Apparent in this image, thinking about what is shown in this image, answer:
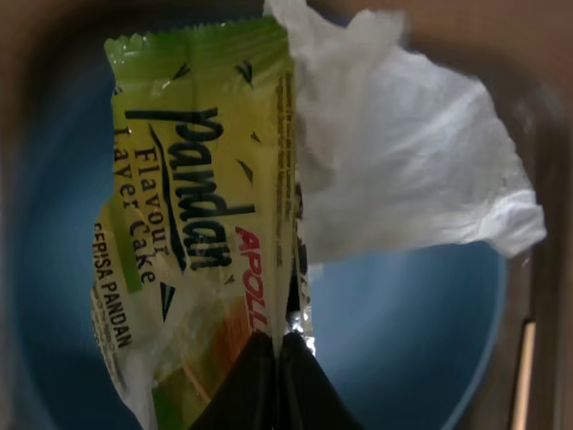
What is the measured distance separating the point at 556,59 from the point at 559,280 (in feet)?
0.474

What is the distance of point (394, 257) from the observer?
210 mm

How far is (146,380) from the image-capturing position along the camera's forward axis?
9.0 centimetres

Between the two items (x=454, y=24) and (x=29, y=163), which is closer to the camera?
(x=29, y=163)

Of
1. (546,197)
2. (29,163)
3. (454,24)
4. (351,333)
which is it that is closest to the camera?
(29,163)

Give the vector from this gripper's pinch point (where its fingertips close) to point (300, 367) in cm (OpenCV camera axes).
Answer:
(0.7, -0.5, -2.2)

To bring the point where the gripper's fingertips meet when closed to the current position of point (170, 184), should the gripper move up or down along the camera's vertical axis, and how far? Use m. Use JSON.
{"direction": "up", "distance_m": 0.041}

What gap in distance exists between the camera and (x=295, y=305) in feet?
0.282

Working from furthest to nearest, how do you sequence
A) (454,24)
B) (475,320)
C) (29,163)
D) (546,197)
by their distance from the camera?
(546,197) → (454,24) → (475,320) → (29,163)

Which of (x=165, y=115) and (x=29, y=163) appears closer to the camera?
(x=165, y=115)

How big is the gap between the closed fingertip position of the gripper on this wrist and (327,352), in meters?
0.119

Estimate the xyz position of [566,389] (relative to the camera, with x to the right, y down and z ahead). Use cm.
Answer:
(18.9, 11.8, 26.6)

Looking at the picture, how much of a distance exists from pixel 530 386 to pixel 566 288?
0.227ft

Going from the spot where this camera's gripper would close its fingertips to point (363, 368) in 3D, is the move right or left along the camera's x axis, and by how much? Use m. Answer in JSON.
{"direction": "right", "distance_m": 0.044}

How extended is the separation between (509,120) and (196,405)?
24.3 cm

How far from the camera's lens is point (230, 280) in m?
0.086

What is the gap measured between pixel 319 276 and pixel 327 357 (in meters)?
0.043

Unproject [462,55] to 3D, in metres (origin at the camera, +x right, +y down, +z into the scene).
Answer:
(0.104, -0.094, 0.232)

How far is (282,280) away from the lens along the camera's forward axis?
8.3 cm

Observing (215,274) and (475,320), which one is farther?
(475,320)

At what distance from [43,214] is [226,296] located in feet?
0.379

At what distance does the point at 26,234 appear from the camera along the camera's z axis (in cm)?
15.5

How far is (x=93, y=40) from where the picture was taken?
0.548ft

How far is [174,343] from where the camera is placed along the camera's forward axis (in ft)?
0.292

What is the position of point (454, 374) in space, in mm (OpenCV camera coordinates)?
(76, 73, 179)

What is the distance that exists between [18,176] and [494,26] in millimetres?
272

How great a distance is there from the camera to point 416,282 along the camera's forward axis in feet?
0.667
